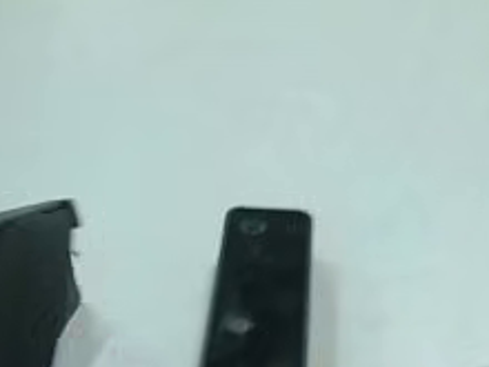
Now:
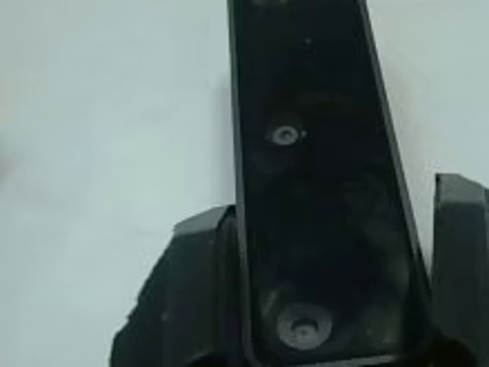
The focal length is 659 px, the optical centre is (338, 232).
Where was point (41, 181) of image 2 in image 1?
[132, 351]
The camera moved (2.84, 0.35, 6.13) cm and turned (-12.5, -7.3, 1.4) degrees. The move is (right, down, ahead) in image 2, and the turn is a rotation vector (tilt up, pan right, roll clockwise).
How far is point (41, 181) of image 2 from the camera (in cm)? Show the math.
Match in image 1: (132, 351)
Lens distortion: small
Without the rotation = (132, 351) rotated by (12.5, 7.3, -1.4) degrees = (225, 208)
Disparity in x = 225 - 41 = 184 px
Pixels from centre = 225 - 338 = -113 px
Depth = (focal length * move right - pixels from centre * move ahead) / disparity = (659 * 2.84 - (-113) * 6.13) / 184 = (1871.56 - (-692.69)) / 184 = 2564.25 / 184 = 13.9 cm
